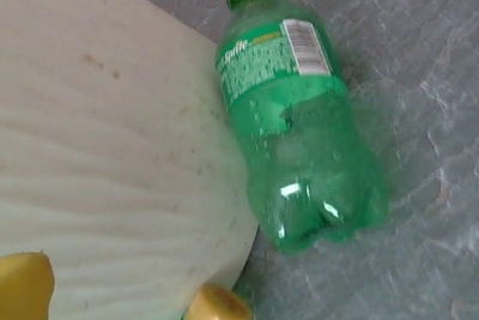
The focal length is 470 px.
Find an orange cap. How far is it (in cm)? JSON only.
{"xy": [216, 319], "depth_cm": 21.8}
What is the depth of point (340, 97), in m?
0.222
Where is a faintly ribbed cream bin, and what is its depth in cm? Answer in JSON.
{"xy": [56, 127], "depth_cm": 15.8}
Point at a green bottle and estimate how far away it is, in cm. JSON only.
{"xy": [317, 181], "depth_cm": 19.9}
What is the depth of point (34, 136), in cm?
15.0
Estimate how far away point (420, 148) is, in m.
0.226
